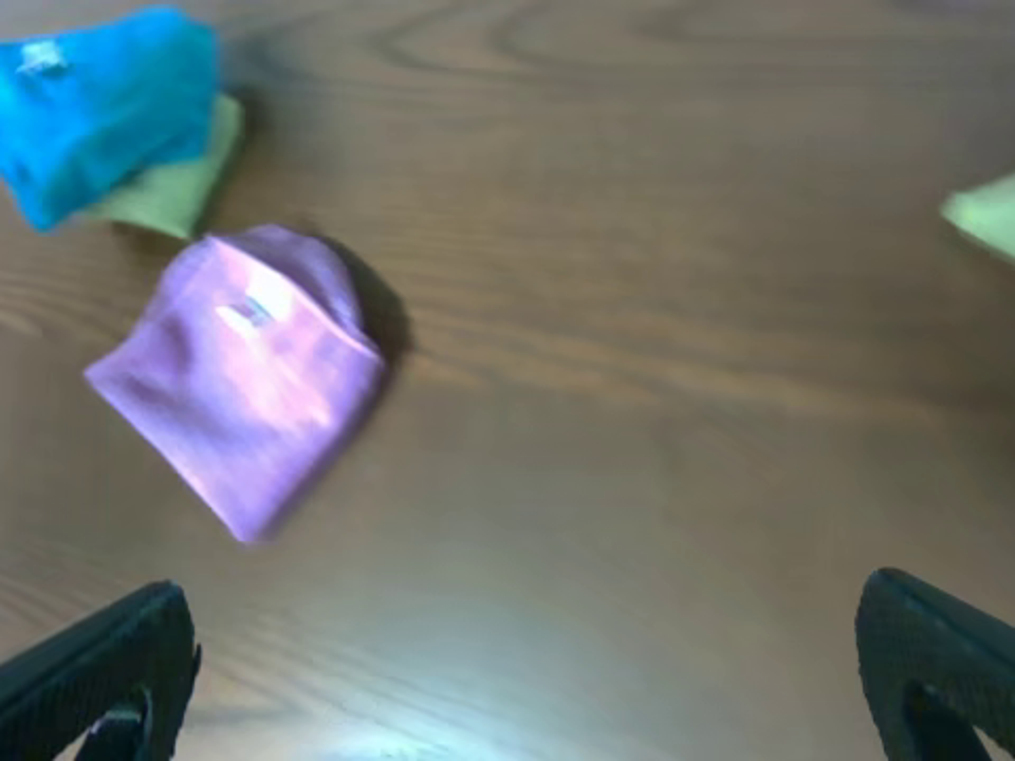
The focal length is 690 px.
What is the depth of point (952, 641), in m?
0.07
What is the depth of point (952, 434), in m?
0.30
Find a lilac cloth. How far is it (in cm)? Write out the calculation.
Position in the image: (242, 373)
Edge pixels: (168, 458), (337, 261)
Span in pixels = sqrt((337 - 168)**2 + (458 - 261)**2) = 260 px
Real span ~ 14.3 cm
Depth = focal length * real span / span in pixels = 690 * 14.3 / 260 = 38.0 cm
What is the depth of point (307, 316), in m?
0.37
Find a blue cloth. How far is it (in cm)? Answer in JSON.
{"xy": [85, 106], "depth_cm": 44.9}
